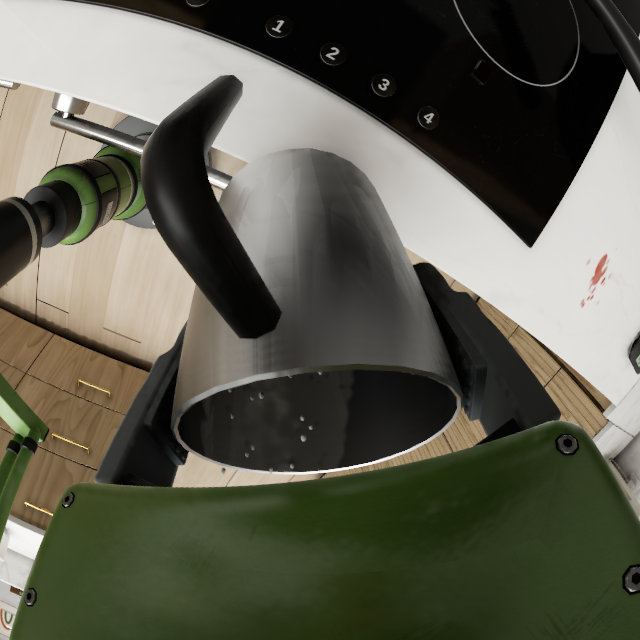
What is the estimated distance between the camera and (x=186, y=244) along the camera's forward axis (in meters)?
0.048

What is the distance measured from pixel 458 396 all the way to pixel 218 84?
0.111m

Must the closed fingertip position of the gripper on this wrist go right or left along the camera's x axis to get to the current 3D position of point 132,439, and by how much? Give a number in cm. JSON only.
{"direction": "left", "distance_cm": 4.9}

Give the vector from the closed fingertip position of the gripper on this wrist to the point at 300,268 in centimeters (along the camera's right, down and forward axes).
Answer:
(-0.1, -0.7, -6.6)

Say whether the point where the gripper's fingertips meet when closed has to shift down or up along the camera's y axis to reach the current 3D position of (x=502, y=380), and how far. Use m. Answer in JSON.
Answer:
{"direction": "down", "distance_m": 0.021}

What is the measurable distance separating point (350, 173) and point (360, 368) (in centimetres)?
10.0

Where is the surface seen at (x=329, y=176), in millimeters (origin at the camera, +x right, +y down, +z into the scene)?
(4, -56, 119)

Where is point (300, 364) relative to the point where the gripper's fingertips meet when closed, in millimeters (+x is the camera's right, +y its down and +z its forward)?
(1, 15, -84)

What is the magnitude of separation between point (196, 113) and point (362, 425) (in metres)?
0.132

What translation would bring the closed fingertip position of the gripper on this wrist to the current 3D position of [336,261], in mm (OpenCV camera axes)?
(9, -9, -63)

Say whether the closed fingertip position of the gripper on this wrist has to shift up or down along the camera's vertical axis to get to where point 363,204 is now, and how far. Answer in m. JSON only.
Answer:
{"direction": "up", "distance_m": 0.036}

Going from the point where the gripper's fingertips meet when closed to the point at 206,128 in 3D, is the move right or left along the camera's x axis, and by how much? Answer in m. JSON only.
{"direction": "left", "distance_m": 0.017}

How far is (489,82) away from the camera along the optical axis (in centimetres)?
17.6

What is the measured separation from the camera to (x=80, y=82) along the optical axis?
0.137 metres

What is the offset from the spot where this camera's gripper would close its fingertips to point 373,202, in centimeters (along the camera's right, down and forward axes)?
(2.6, -4.1, -2.4)

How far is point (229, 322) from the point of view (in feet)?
0.215

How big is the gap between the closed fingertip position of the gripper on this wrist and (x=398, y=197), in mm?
135

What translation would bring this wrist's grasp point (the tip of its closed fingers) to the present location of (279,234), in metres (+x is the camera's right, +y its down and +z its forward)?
(-0.007, -0.019, -0.055)

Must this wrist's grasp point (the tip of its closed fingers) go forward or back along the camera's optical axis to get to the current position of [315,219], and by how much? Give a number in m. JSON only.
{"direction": "back", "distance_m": 0.051}

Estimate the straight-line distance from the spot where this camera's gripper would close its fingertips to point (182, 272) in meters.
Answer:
1.148
